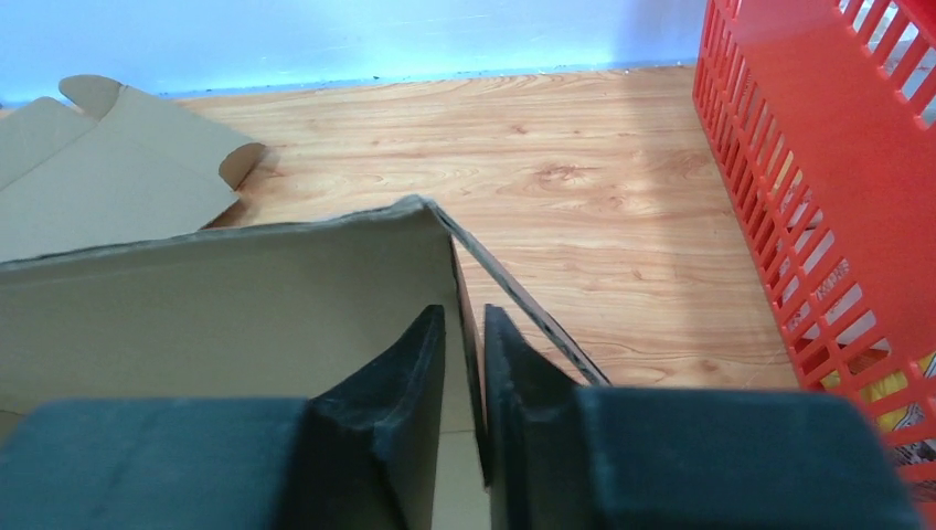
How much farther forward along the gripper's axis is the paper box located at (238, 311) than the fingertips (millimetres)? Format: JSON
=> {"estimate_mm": 12}
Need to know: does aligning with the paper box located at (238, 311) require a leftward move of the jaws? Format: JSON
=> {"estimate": true}
